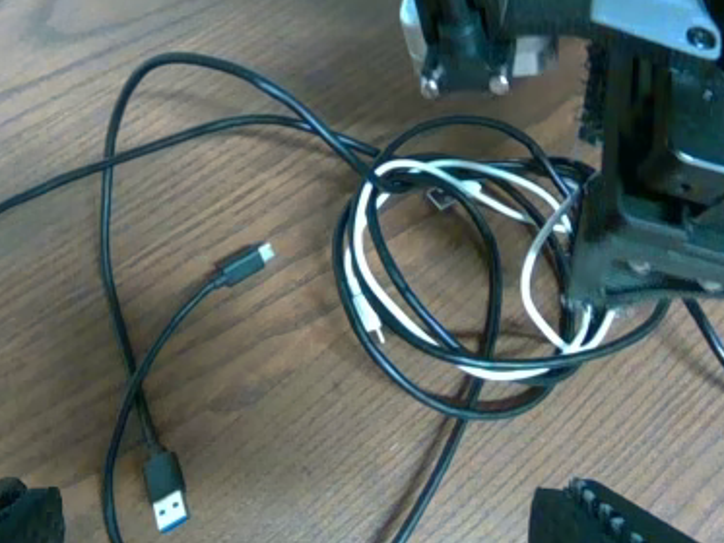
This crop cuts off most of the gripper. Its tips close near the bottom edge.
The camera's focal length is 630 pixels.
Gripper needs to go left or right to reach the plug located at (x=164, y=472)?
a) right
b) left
b) left
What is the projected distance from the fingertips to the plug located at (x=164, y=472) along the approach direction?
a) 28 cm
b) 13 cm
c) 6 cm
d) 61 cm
b) 13 cm
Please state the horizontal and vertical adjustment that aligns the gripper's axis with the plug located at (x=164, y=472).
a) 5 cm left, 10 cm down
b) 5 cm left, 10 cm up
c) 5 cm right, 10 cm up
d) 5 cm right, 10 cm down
a) 5 cm left, 10 cm down
